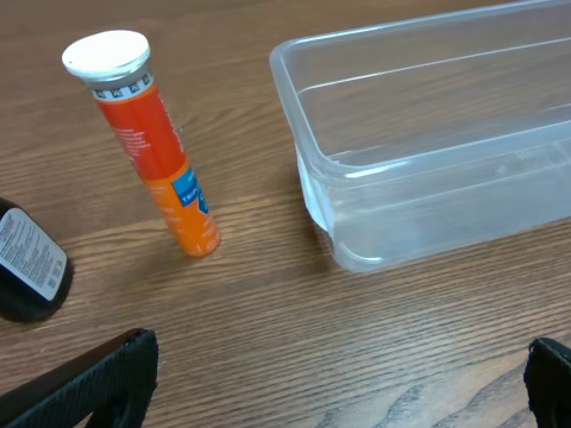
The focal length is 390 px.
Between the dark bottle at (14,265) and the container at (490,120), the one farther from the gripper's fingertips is the container.
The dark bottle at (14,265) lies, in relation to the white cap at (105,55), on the left side of it in the image.
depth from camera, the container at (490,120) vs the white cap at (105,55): farther
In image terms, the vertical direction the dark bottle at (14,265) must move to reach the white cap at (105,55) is up.
